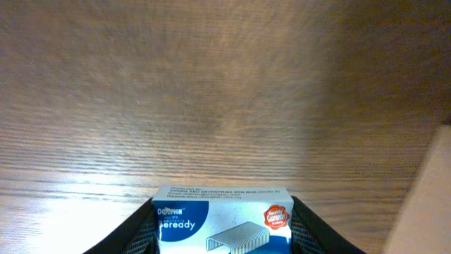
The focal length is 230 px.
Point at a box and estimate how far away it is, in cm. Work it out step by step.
Pixel: (226, 221)
Edges: (157, 219), (290, 219)
Apparent size = 290 − 157 = 133 px
Real size ≈ 4.8 cm
Depth = focal length × real size / apparent size = 230 × 4.8 / 133 = 8.3 cm
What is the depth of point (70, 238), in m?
0.16
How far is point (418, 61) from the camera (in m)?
0.12
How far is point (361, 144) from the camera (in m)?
0.13
